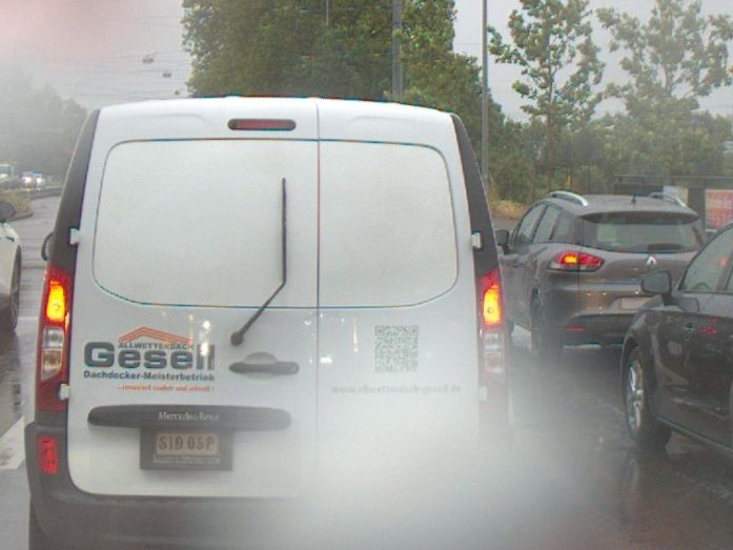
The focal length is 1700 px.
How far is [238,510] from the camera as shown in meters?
5.70

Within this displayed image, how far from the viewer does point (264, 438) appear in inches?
226

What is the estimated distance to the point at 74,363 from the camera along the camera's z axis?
5.74m

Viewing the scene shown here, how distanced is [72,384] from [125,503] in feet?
1.41

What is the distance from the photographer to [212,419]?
5765 mm

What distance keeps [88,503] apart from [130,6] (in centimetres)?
160

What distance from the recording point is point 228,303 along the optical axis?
18.9 ft

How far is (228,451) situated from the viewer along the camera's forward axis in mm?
5699

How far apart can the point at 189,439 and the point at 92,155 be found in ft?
3.24

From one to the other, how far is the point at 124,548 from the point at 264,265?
3.33ft

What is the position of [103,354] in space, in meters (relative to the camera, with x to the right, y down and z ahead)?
(-0.89, 0.25, 5.73)

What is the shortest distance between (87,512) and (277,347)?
0.82m

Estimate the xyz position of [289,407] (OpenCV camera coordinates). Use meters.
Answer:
(-0.26, 0.43, 5.75)

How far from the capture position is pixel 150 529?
5693 millimetres

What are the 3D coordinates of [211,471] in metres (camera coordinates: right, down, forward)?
(-0.52, 0.63, 5.72)

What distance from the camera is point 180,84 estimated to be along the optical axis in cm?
576

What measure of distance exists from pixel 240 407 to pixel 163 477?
0.34 metres

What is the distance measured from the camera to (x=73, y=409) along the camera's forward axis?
5.72 meters
